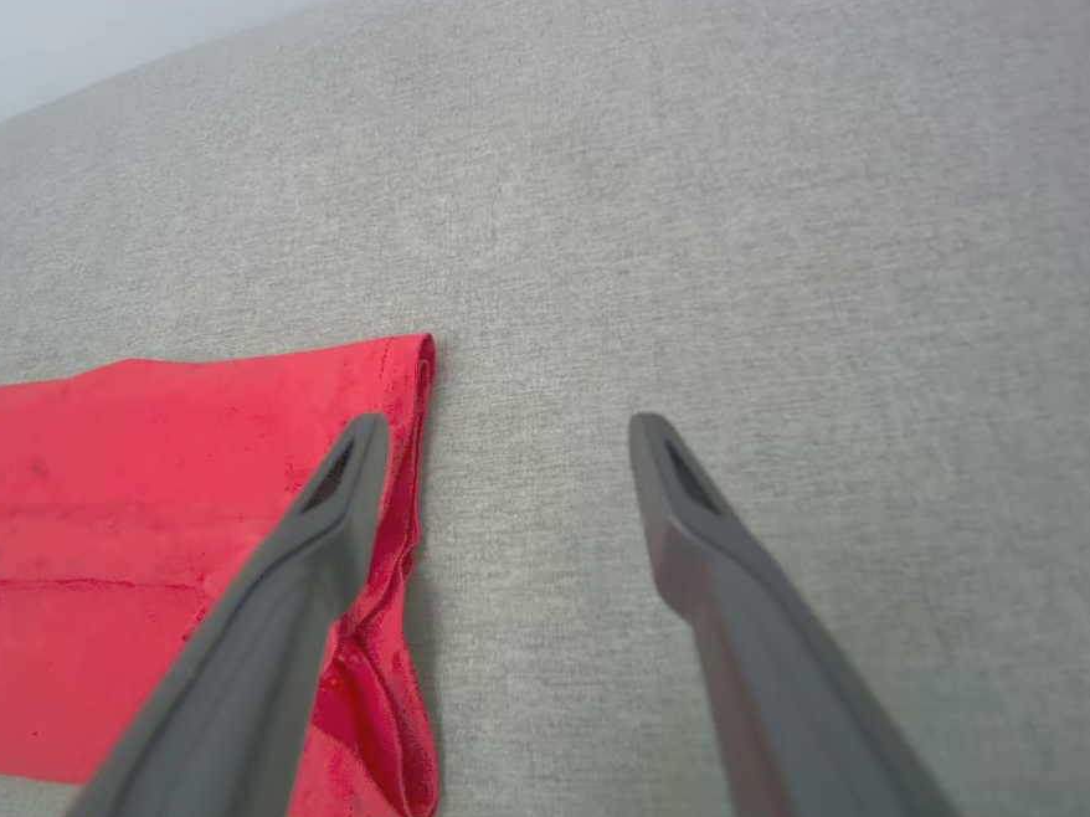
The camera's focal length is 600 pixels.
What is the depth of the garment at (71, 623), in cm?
21.7
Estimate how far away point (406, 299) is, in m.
0.222
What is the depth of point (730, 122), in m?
0.220
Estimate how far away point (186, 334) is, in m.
0.249
